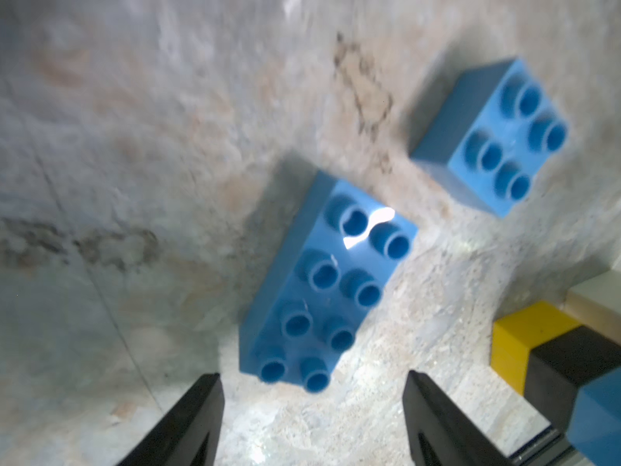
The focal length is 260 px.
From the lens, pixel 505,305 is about 13.0 cm away.
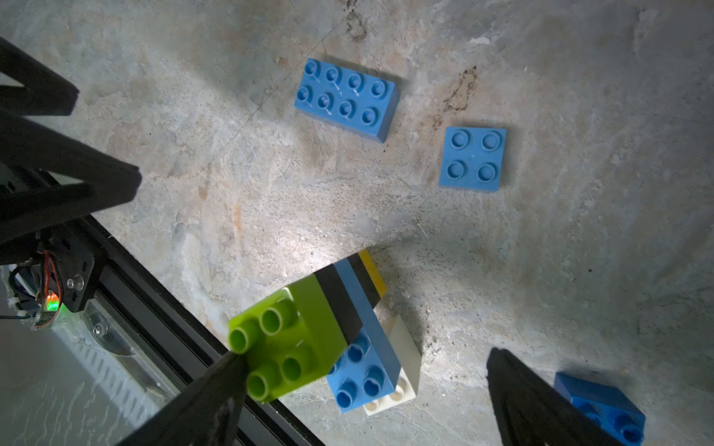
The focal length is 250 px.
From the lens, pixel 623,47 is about 13.5 cm away.
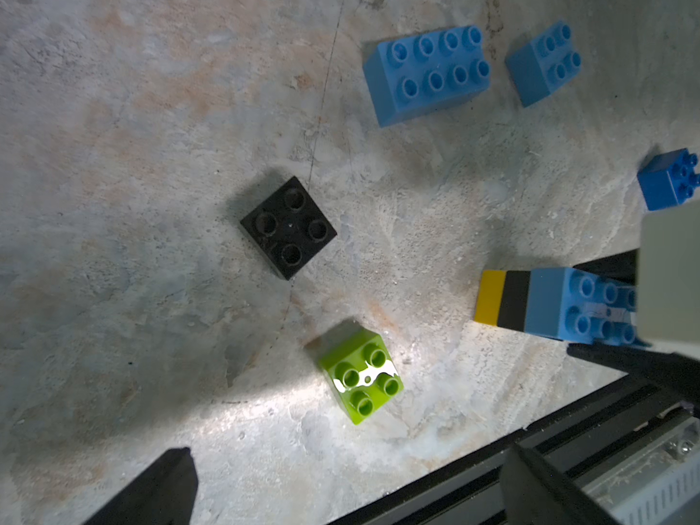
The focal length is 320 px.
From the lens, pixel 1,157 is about 12.6 cm away.
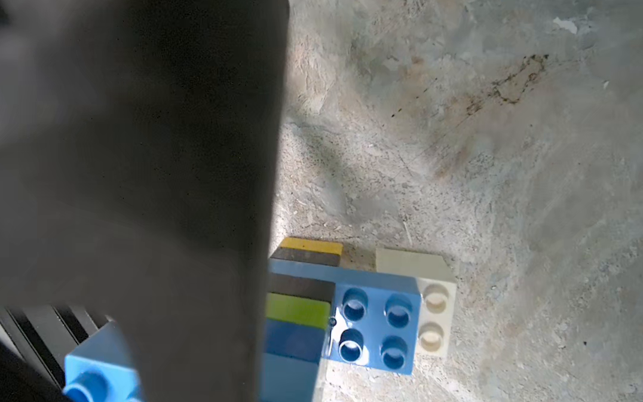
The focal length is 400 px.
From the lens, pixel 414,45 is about 21.6 cm away.
